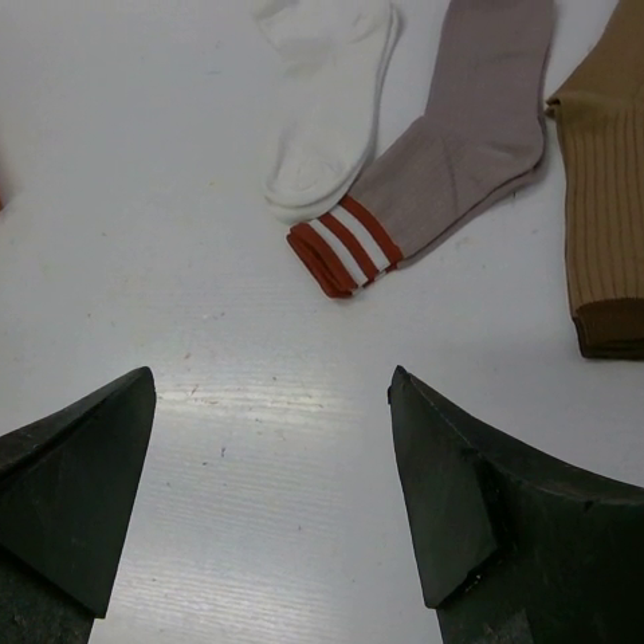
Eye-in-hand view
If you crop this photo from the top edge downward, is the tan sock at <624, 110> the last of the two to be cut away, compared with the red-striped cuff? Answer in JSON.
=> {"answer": "no"}
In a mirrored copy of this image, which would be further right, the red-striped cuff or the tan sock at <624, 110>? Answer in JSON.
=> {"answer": "the red-striped cuff"}
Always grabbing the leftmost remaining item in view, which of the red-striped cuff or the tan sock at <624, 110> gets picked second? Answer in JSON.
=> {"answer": "the tan sock"}
